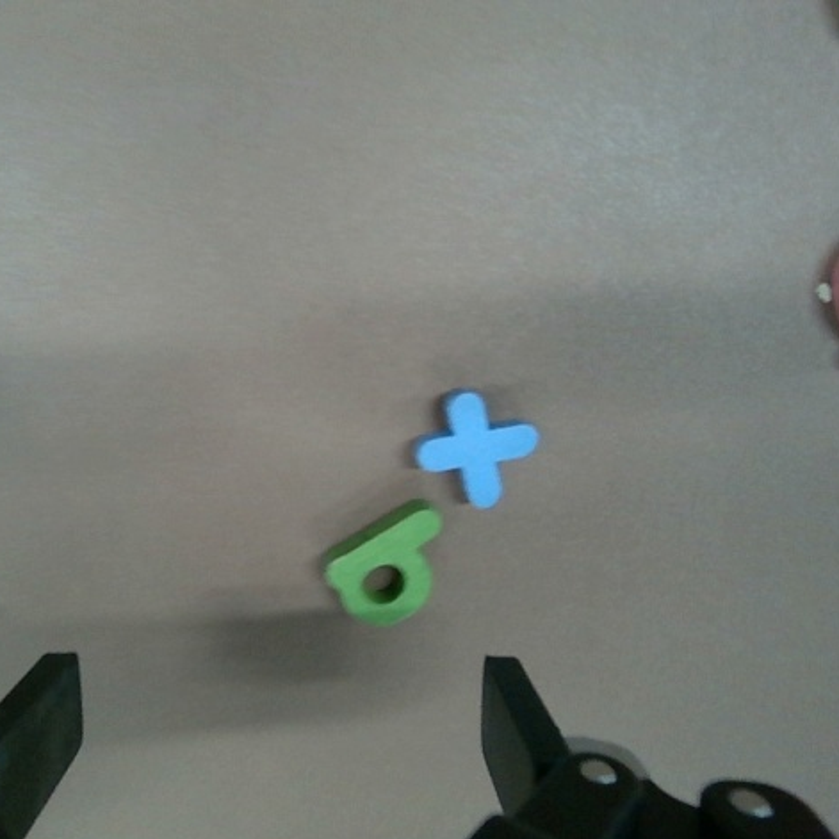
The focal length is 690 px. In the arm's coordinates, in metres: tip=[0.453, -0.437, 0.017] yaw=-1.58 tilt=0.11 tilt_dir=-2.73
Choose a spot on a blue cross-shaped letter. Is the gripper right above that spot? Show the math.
Blue cross-shaped letter: pixel (474, 444)
Spot straight below the gripper: (282, 647)
Offset right in the picture ≈ 0.049 m
Offset up in the picture ≈ 0.056 m
Picture right, in the arm's axes = (cos(yaw), sin(yaw)) = (cos(-1.58), sin(-1.58)) = (-0.009, -1.000)
Picture up, in the arm's axes = (-sin(yaw), cos(yaw)) = (1.000, -0.009)
Move = offset right * picture right + offset up * picture up = 0.049 * (-0.009, -1.000) + 0.056 * (1.000, -0.009) = (0.056, -0.050) m
Target = tip + move = (0.453, -0.437) + (0.056, -0.050) = (0.509, -0.487) m
Distance to move = sqrt(0.056^2 + (-0.050)^2) = 0.075 m
Lined up (within 0.02 m)? 0.075 >= 0.02, so no
